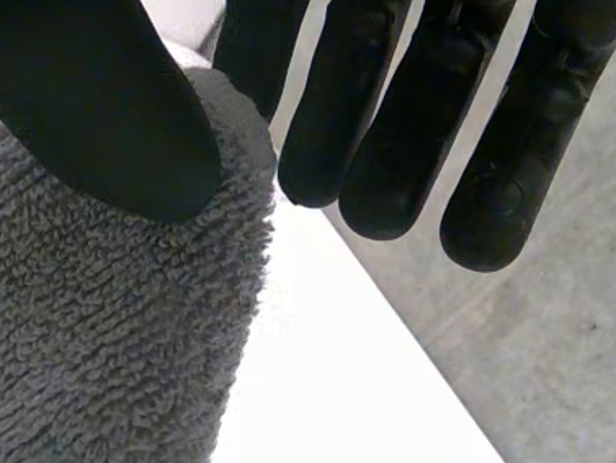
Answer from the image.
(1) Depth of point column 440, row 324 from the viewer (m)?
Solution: 0.70 m
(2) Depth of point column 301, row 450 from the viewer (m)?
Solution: 0.46 m
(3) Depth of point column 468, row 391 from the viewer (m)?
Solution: 0.67 m
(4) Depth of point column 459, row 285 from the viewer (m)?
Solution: 0.69 m
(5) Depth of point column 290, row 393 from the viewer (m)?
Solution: 0.50 m
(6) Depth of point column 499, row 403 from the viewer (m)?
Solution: 0.65 m
